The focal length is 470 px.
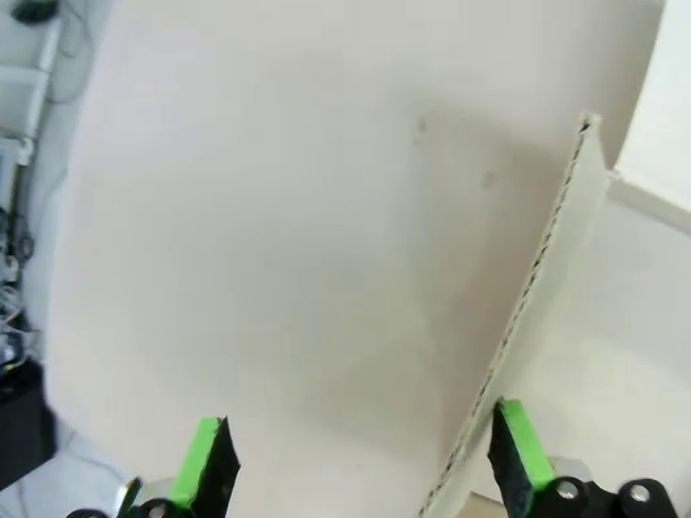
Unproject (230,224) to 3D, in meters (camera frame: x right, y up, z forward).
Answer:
(-0.090, 0.028, 0.368)

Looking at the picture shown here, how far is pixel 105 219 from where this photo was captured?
1.350ft

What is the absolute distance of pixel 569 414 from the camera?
0.309m

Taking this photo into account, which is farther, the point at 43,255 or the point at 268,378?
the point at 43,255

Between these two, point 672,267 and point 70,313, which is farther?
point 70,313

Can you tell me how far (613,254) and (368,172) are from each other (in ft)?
0.586

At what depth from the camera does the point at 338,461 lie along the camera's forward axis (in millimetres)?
374

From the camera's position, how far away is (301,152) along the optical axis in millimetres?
342

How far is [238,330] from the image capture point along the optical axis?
0.381m

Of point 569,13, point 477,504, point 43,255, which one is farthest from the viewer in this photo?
point 43,255

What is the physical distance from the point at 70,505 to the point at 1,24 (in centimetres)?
246.2

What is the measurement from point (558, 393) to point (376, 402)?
0.138m

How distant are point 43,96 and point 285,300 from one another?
1874 mm

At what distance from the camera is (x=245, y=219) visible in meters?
0.364

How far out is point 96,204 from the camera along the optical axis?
414mm

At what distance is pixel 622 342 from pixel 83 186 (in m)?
0.486

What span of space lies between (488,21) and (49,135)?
189.0 cm

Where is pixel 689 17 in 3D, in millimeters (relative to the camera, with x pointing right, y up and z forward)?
(155, 110, 153)

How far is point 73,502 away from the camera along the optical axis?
1898mm

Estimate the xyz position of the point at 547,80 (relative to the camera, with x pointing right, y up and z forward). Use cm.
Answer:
(13.5, 11.9, 28.3)

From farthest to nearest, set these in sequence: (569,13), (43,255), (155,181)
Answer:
(43,255), (155,181), (569,13)

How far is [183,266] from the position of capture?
1.274 ft
